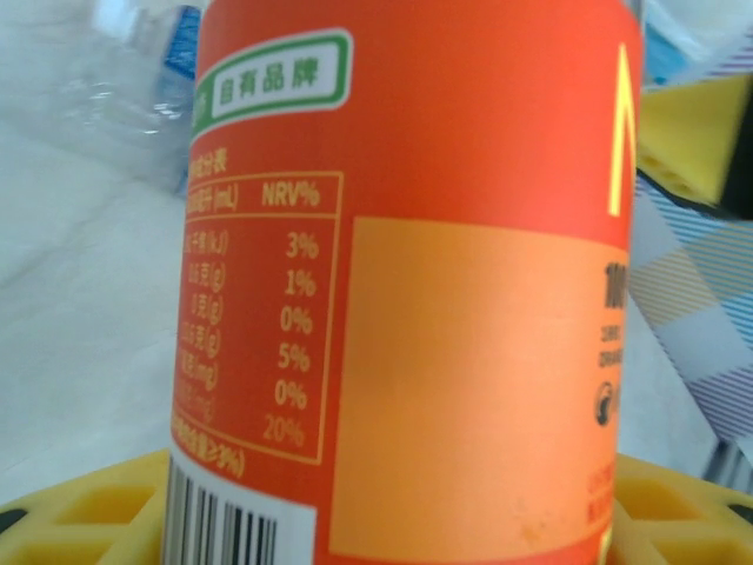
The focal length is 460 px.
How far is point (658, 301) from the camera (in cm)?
65.5
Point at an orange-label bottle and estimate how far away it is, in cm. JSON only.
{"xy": [401, 332], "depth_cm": 4.3}
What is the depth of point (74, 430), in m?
0.210
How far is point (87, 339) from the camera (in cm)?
23.0
